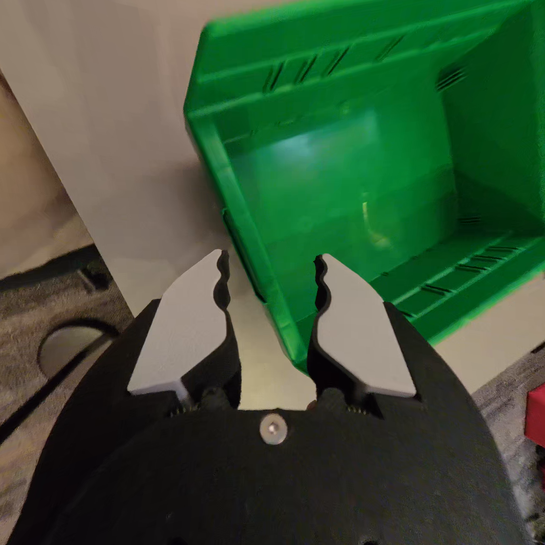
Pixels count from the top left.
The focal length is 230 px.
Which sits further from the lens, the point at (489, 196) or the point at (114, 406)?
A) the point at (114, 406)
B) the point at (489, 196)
B

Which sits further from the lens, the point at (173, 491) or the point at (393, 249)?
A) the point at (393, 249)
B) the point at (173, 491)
A

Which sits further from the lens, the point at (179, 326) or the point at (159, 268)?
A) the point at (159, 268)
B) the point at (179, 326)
A

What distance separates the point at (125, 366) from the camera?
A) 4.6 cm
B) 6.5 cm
B

